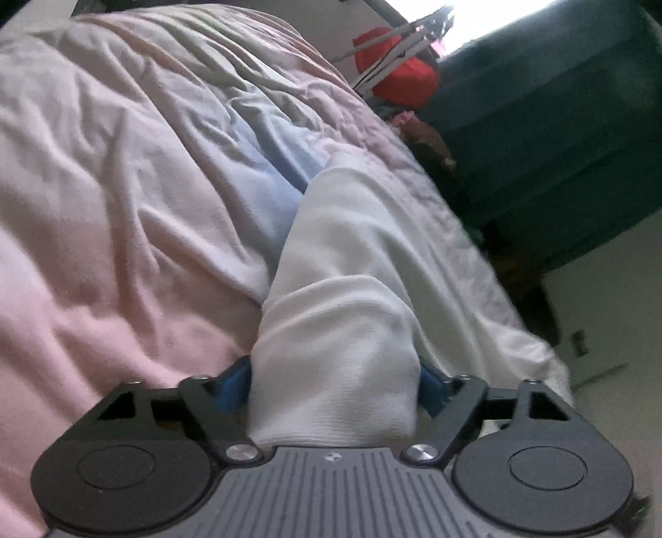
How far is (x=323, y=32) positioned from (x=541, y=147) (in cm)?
132.5

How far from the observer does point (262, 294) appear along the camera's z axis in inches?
7.31

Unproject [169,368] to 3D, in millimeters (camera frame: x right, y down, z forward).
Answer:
(-76, 37, 126)

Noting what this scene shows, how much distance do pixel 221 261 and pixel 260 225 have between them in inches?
1.83

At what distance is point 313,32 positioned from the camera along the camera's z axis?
1.17 metres

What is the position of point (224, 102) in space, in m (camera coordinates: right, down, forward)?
(-0.102, -0.175, 0.239)

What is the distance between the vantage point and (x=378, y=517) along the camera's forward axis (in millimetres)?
43

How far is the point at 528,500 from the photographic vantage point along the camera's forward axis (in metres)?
0.04

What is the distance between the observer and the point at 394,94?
111.4cm

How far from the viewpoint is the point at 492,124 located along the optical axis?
1.30 meters

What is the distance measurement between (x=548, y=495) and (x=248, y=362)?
0.402 ft

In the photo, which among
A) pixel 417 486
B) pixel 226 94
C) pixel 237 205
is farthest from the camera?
pixel 226 94

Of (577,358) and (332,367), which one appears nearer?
(332,367)

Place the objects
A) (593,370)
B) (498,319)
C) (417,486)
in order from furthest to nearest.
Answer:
(593,370) > (498,319) > (417,486)

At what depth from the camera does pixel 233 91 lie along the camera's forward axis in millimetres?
252

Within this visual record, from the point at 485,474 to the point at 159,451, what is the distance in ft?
0.23

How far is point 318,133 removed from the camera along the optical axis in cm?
36.9

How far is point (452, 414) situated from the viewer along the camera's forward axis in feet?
0.25

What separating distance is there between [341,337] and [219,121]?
0.20 m

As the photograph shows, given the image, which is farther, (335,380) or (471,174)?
(471,174)

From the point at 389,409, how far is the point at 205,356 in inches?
3.68

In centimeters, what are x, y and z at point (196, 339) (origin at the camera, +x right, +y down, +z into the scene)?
(-6.9, 2.5, 14.4)
